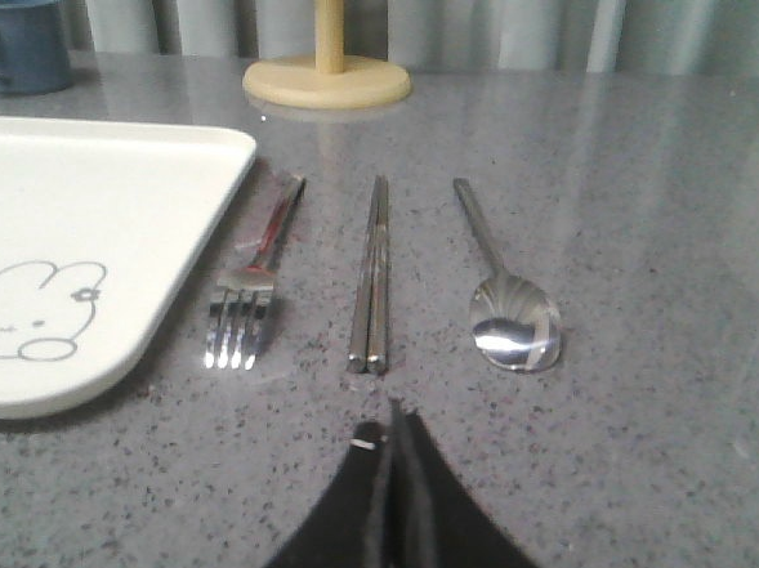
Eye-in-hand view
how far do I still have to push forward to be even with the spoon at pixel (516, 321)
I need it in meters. 0.140m
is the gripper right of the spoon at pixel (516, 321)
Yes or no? No
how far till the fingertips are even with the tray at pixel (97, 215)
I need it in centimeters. 22.7cm
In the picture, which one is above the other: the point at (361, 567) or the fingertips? The fingertips
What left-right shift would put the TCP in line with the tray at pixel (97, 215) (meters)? Left: 0.153m
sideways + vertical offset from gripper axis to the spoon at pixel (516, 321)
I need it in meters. Right: 0.051m; down: 0.030m
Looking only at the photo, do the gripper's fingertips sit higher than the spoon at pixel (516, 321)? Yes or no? No
